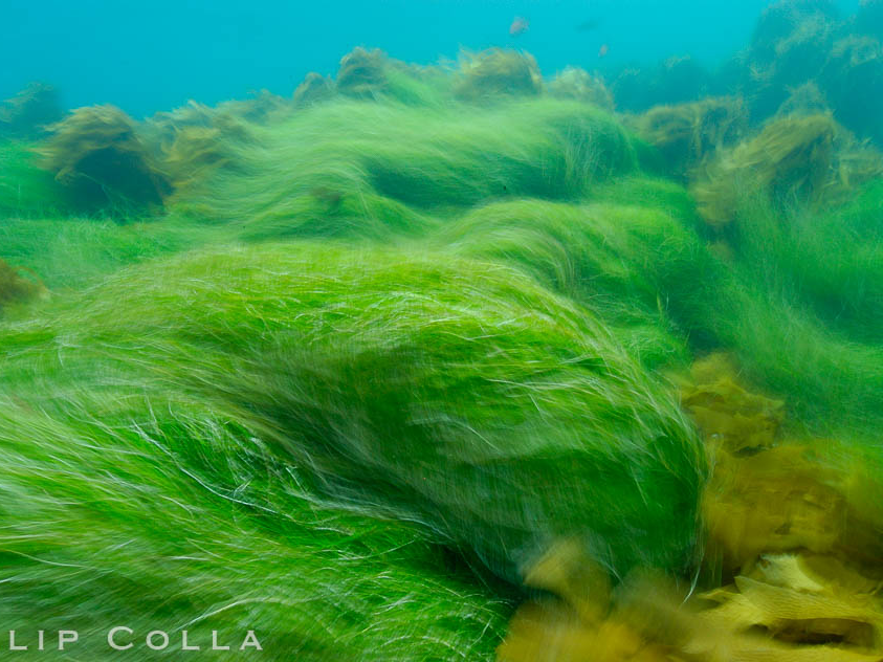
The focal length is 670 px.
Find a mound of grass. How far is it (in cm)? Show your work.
Pixel: (409, 164)
Endpoints: (177, 198), (630, 135)
Size in pixels = sqrt((630 - 177)**2 + (198 - 135)**2) = 457 px
Actual size ~ 154.2 cm
Distance from the camera = focal length * actual size / size in pixels = 670 * 154.2 / 457 = 226.1 cm
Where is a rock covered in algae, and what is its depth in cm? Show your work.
Pixel: (769, 167)
Endpoints: (697, 202), (836, 132)
Size in pixels = sqrt((836 - 697)**2 + (202 - 132)**2) = 156 px
Actual size ~ 57.1 cm
Distance from the camera = focal length * actual size / size in pixels = 670 * 57.1 / 156 = 245.2 cm
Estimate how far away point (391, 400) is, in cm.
99.0
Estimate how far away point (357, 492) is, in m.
1.017
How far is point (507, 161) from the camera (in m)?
2.243
